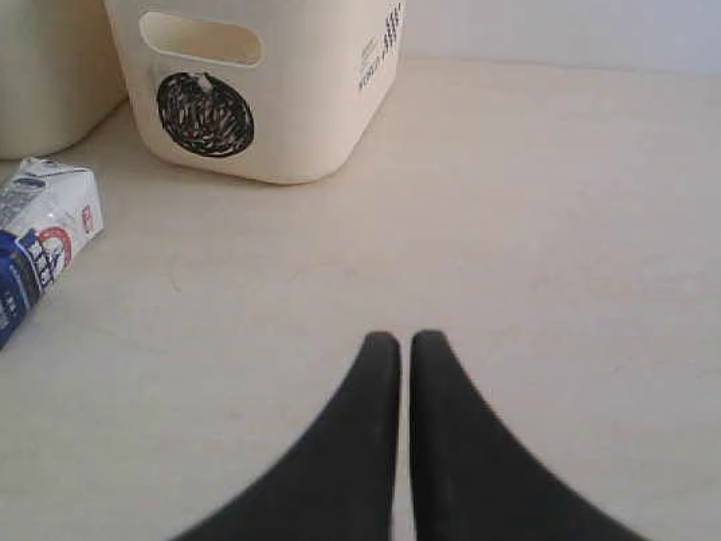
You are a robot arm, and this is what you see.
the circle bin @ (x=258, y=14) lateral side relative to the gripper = left
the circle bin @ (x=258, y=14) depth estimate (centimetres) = 37.8
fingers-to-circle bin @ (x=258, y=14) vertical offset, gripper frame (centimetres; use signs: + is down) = -3.9
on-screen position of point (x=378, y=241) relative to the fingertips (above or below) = above
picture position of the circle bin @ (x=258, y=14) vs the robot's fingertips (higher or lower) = higher
